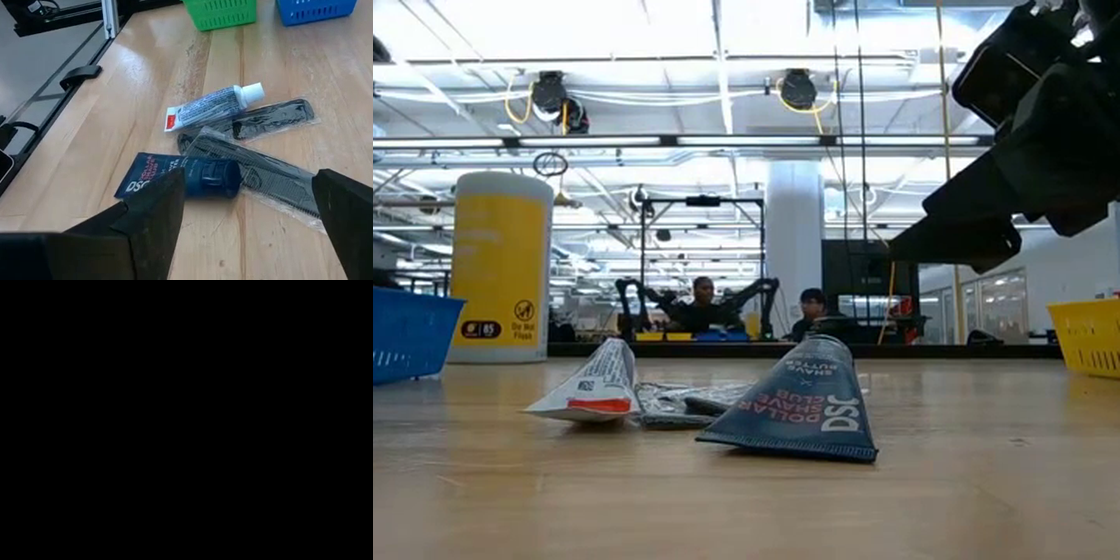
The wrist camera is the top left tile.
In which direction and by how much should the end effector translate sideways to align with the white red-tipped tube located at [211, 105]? left by 1.9 centimeters
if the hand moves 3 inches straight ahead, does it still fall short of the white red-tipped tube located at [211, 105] yes
